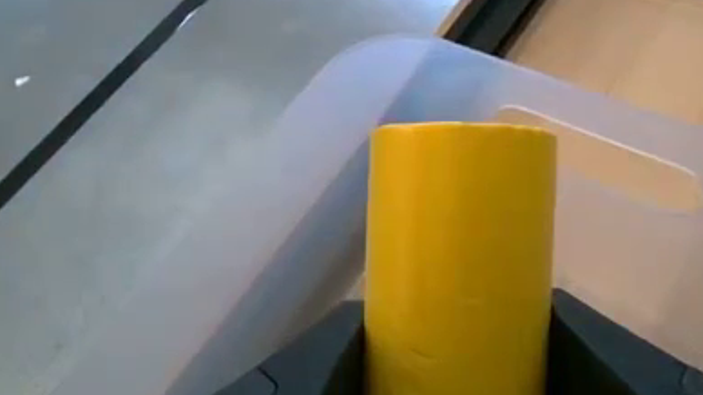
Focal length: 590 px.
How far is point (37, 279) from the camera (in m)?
1.314
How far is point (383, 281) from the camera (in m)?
0.088
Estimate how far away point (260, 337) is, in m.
0.192
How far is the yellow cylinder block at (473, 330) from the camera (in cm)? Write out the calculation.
Actual span ≈ 2.7 cm
Edge pixels: (366, 326), (546, 334)
Span in the image = √((546 - 366)² + (334 - 326)²) = 180 px
Distance = focal length × actual span / span in the image = 590 × 2.7 / 180 = 8.8 cm
